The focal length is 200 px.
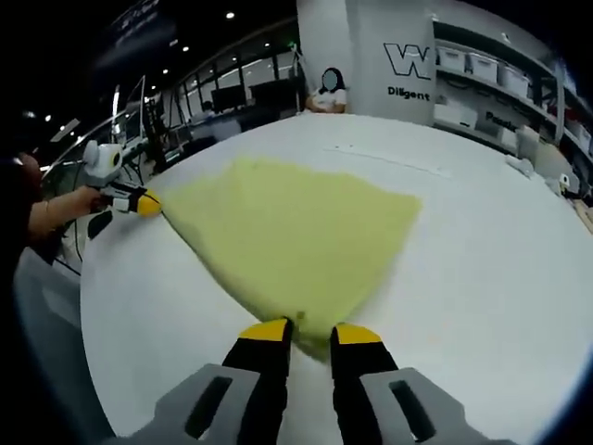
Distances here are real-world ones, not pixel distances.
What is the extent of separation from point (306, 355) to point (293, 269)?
0.220ft

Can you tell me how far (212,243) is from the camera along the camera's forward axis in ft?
0.619

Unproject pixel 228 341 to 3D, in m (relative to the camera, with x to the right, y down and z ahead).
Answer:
(-0.057, 0.079, 0.118)

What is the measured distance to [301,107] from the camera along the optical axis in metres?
2.172

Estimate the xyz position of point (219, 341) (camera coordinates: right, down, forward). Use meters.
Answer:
(-0.064, 0.080, 0.117)

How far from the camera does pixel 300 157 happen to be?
1.227 feet

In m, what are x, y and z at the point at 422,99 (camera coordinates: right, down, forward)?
(1.371, -1.569, 1.617)

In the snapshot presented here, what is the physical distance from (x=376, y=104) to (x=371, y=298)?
2.618 metres

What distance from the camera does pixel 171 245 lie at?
0.205 metres

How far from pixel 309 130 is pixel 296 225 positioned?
1.679ft

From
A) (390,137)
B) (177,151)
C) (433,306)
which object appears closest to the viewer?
(433,306)

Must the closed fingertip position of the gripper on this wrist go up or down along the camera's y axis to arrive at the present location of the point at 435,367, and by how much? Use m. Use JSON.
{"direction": "down", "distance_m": 0.035}

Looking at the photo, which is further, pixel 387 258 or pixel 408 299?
pixel 387 258

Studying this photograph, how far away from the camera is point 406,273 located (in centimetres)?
15.0

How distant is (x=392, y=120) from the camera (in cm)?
72.0

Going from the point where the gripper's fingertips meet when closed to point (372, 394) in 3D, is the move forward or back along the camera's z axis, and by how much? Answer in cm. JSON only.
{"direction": "back", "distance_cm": 8.2}

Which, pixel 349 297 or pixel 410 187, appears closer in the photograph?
pixel 349 297

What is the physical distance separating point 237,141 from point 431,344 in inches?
27.38

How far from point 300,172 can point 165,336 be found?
27.6 centimetres

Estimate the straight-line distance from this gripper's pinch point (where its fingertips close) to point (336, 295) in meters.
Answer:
0.016

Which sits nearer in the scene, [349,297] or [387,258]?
[349,297]

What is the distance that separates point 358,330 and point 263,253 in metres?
0.105

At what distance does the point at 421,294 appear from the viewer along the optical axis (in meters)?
0.132

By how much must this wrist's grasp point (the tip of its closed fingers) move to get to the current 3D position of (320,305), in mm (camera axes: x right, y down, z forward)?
(-2, -5, 0)

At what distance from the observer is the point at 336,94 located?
5.185ft

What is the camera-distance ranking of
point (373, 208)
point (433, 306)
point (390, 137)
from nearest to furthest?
point (433, 306) < point (373, 208) < point (390, 137)

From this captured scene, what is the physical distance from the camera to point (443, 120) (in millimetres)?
1249
